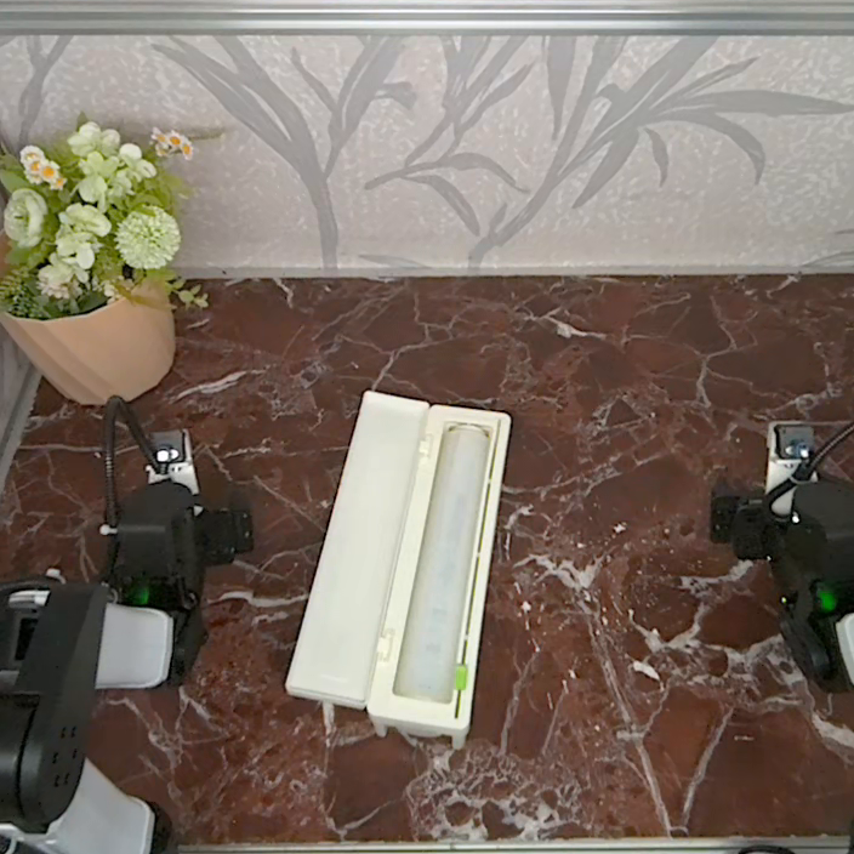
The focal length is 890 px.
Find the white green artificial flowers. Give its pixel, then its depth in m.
(124, 197), 0.884 m
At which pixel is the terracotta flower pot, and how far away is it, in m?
(127, 342), 0.960 m
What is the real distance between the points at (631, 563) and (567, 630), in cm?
10.5
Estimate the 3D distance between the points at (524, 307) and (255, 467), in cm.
41.2
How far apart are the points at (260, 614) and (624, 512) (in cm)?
41.1
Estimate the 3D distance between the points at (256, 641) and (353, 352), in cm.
39.0
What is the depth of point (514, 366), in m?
1.136
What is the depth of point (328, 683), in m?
0.799
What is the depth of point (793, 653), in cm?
74.4
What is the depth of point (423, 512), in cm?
92.1
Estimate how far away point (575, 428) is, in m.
1.075
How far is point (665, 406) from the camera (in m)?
1.094
